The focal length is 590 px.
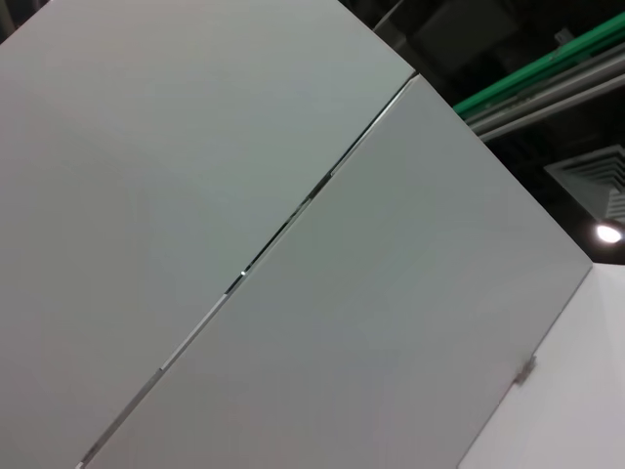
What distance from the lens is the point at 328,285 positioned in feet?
2.507

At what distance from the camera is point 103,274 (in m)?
0.679

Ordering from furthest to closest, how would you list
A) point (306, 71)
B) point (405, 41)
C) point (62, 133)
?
point (405, 41)
point (306, 71)
point (62, 133)

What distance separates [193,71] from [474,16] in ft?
7.112

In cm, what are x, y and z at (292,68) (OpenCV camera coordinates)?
(-3.5, -21.8, 77.1)

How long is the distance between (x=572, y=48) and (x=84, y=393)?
2.181 metres

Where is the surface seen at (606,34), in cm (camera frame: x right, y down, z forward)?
(100.9, -70.8, 209.4)

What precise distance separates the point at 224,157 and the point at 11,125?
9.32 inches

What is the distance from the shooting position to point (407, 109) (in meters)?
0.809

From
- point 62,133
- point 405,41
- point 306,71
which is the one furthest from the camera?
point 405,41

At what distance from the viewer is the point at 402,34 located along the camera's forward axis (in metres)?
2.967

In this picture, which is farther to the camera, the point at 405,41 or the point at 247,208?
the point at 405,41

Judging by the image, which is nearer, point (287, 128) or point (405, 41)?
point (287, 128)

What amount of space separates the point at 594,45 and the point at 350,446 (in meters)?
1.960

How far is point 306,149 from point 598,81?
74.44 inches

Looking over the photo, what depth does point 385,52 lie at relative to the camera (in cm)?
81.0

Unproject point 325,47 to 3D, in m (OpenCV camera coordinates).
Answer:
(0.009, -0.250, 0.787)

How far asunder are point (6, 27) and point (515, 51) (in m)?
2.246

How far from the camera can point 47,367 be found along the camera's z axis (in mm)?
653

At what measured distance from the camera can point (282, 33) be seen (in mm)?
773

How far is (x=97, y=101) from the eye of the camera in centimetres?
69.8

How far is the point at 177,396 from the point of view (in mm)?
697

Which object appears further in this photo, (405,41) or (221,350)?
(405,41)
